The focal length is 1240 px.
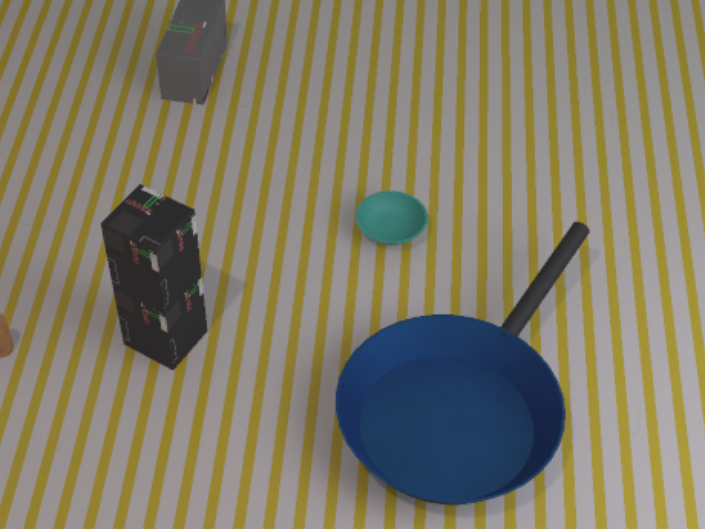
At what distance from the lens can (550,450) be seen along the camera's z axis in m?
1.275

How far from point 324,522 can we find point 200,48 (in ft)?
2.241

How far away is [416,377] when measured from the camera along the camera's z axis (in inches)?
54.17

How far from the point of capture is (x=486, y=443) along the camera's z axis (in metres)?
1.321

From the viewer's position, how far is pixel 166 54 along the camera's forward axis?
5.319 feet

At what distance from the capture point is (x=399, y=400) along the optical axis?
4.445 feet

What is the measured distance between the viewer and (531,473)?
126.4 cm

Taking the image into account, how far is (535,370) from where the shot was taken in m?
1.350

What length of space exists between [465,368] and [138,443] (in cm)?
36.9

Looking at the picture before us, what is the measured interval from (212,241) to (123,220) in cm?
26.4

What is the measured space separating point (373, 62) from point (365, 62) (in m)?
0.011

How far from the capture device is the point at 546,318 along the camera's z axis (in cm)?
144.2

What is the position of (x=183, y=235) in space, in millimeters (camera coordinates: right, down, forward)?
(-174, -30, 1267)

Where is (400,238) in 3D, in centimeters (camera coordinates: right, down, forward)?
(5.8, -3.2, 151.5)

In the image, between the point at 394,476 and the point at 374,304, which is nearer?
the point at 394,476
